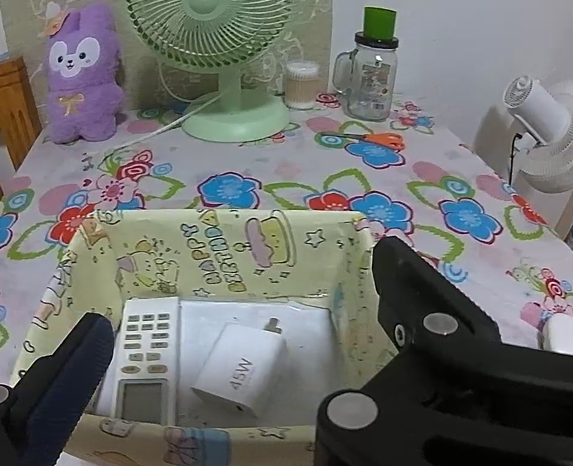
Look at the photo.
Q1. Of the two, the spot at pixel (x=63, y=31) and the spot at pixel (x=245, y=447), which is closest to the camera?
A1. The spot at pixel (x=245, y=447).

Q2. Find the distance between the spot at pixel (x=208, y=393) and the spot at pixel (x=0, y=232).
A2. Around 33.8 cm.

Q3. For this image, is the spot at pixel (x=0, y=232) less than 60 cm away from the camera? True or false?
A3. True.

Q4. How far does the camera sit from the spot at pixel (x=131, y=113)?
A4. Around 59.4 cm.

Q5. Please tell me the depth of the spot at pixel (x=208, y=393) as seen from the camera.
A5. Around 21.6 cm.

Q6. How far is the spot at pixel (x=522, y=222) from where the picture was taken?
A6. Around 40.6 cm.

